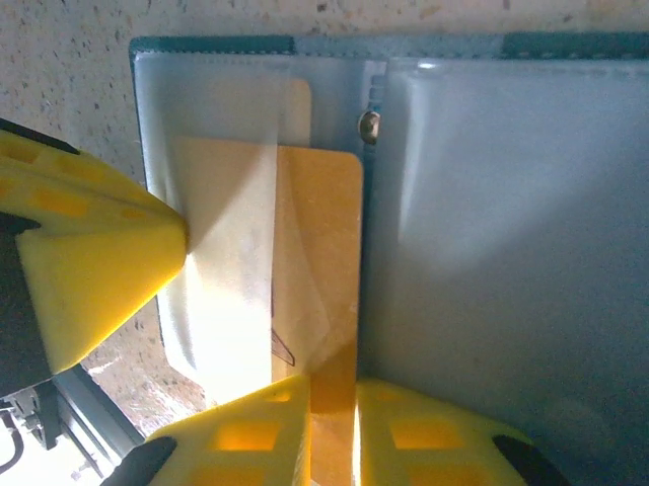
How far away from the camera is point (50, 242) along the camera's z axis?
0.071 meters

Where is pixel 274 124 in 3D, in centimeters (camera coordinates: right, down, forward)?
(-1.1, -2.6, 8.3)

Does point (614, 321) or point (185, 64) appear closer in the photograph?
point (614, 321)

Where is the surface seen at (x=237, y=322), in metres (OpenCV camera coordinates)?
(-0.024, 0.020, 0.106)

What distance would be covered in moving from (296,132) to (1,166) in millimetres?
62

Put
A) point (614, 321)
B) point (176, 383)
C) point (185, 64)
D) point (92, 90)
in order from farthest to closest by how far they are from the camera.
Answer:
1. point (176, 383)
2. point (92, 90)
3. point (185, 64)
4. point (614, 321)

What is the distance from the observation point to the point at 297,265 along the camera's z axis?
0.086 m

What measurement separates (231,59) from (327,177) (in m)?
0.036

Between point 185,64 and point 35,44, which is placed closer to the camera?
point 185,64

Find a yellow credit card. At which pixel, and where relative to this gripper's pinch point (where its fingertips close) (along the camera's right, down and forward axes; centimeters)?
[319, 223], offset (-0.3, -3.9, -1.3)

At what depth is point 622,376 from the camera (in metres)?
0.063

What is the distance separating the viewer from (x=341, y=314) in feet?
0.273

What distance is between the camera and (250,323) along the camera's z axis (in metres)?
0.102

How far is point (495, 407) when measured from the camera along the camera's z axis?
0.250ft

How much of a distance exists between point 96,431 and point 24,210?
0.717 ft

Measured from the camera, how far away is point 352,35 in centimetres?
7.7

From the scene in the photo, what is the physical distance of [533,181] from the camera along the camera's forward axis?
62 mm

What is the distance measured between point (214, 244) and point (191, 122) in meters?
0.031
